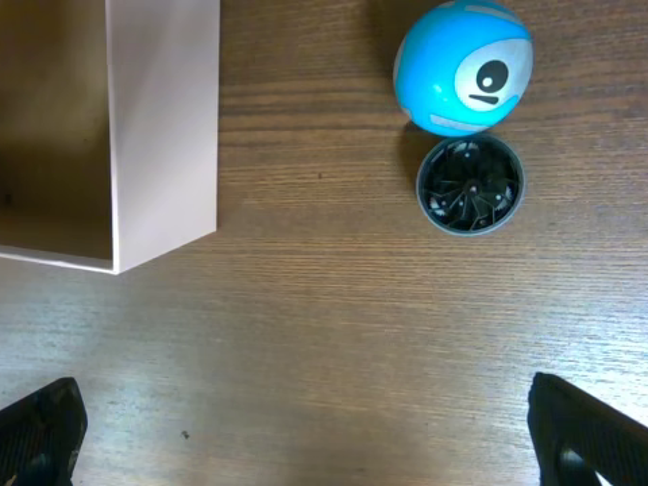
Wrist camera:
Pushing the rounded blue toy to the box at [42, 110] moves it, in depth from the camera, farther
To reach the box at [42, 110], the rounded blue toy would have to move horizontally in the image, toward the left.
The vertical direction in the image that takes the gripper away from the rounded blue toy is down.
